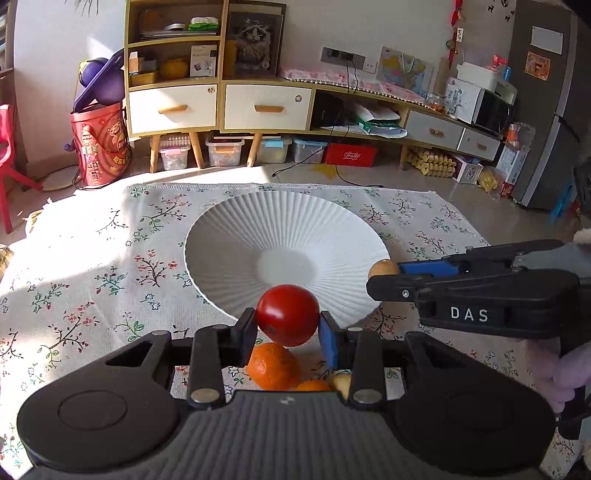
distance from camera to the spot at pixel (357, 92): 108.3 centimeters
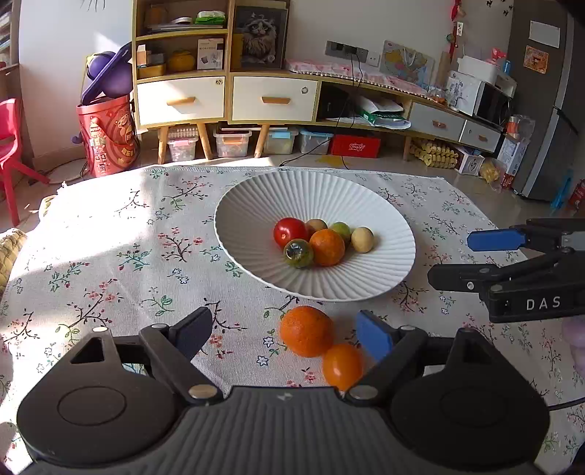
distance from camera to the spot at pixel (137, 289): 23.1 centimeters
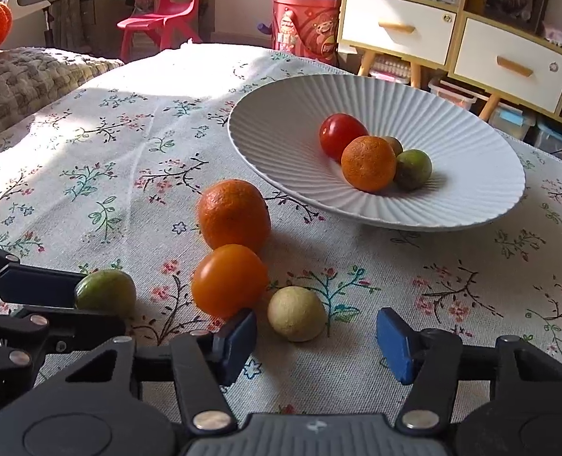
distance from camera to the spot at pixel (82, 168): 25.2 centimeters
